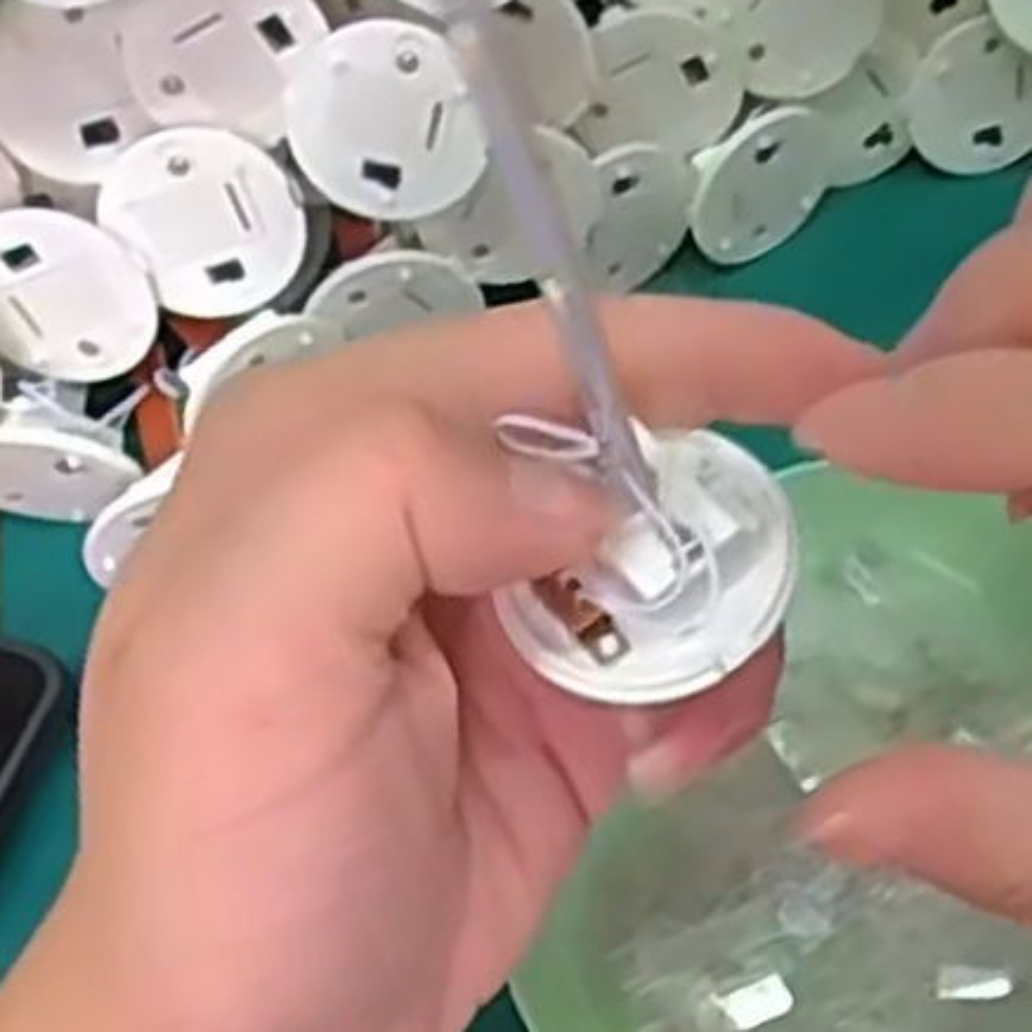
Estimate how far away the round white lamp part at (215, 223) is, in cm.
32.9
